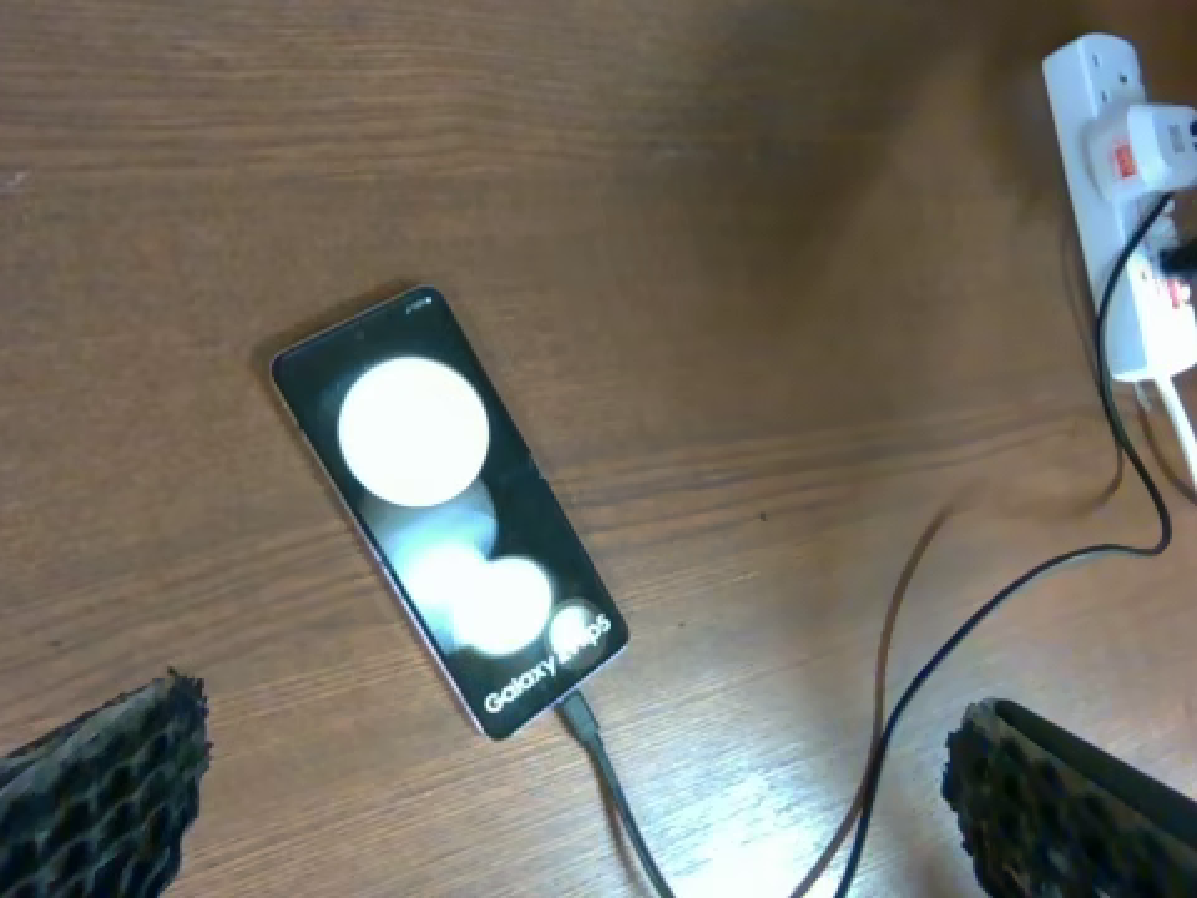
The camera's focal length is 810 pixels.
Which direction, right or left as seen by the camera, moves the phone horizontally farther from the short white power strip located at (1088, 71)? left
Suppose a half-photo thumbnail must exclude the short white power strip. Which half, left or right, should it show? left
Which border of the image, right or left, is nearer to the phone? left
